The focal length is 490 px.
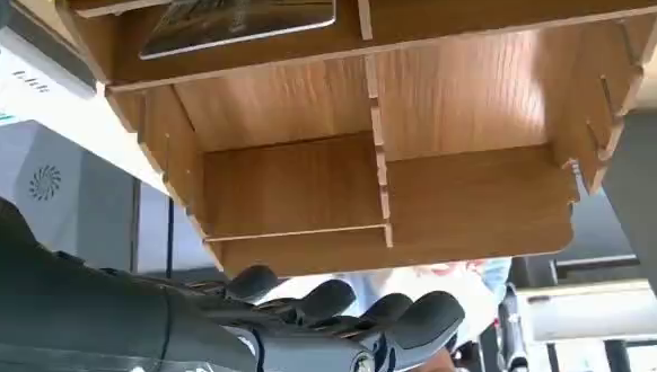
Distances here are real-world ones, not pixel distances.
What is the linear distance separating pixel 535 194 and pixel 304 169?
125mm

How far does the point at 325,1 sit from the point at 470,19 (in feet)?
0.202

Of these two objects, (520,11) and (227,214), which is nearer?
(520,11)

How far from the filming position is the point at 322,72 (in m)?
0.235

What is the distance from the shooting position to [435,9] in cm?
17.3

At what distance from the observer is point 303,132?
0.869 ft

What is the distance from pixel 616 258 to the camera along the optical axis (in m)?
2.282

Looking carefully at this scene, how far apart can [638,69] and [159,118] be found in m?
0.197

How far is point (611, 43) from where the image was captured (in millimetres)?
197

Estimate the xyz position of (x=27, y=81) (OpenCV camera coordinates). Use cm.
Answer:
(-16.6, -5.8, 26.3)

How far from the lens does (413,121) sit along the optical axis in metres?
0.262

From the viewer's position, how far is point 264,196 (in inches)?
10.24

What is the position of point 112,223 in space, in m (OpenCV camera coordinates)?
(-0.553, 0.097, 1.230)

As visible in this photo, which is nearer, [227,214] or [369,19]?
[369,19]

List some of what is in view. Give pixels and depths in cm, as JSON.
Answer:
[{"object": "card", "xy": [239, 11], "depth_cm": 14.0}]

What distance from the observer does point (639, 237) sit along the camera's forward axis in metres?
0.360

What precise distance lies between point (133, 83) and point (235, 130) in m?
0.085
